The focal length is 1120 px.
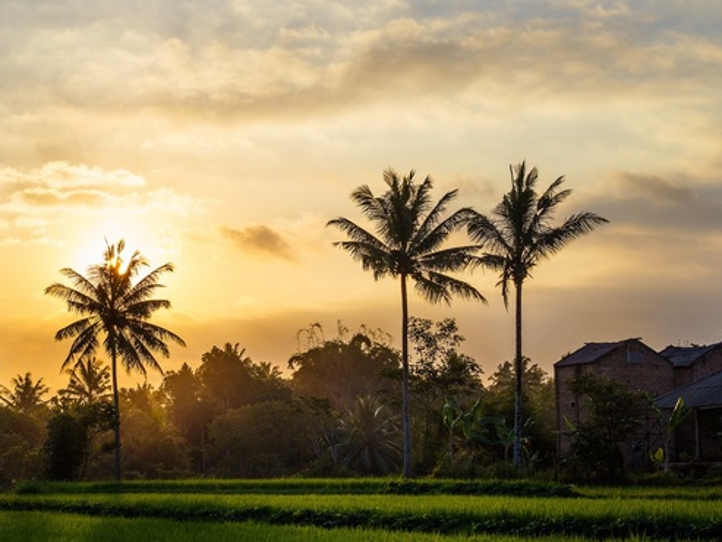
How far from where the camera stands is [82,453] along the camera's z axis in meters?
54.3

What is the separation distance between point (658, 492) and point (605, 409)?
384 inches

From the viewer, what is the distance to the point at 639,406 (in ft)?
143

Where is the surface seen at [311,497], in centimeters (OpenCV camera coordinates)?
(-146, 665, 3285)

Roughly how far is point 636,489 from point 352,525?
43.1 feet

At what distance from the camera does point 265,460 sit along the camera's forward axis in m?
74.7

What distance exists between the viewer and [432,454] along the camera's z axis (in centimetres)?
5782

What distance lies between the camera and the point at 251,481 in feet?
153

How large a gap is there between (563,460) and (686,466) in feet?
22.7

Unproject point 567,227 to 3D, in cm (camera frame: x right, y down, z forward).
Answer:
(880, -184, 4785)

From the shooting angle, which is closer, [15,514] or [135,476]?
[15,514]

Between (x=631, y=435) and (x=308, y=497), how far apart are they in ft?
52.4

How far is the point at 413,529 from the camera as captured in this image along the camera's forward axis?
78.3 ft

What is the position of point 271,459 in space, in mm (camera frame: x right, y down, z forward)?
(-6014, 12666, 75218)

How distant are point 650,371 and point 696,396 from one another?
18753 mm

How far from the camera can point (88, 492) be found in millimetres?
42323

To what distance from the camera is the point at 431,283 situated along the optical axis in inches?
2017

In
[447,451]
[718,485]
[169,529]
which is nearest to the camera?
[169,529]

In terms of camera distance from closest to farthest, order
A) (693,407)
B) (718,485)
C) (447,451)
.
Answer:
(718,485) < (693,407) < (447,451)

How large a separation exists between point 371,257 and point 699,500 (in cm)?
2517

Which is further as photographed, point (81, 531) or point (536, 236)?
point (536, 236)

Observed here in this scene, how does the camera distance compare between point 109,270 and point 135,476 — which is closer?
point 109,270

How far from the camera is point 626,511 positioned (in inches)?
893
